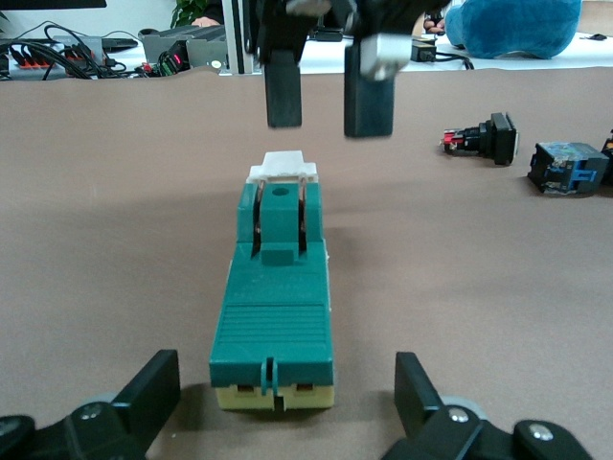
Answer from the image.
If you measured straight from the spot at column 276, row 298 to the spot at pixel column 565, row 220 with a ruler, what would you get? Use centimetres. A rough figure will do.
Around 22 centimeters.

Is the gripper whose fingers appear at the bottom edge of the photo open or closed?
Open

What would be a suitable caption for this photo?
A teal component with a white top and a pale yellow base rests on a brown surface between robotic grippers.

Do you think the spot at pixel column 565, row 220 or the spot at pixel column 235, row 134 is closer to the camera?
The nearer one is the spot at pixel column 565, row 220.

Which one is less deep in the scene, the spot at pixel column 45, row 136 or the spot at column 276, row 298?
That would be the spot at column 276, row 298.

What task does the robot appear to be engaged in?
Handling small parts on a table

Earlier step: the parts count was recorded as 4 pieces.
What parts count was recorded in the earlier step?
4 pieces

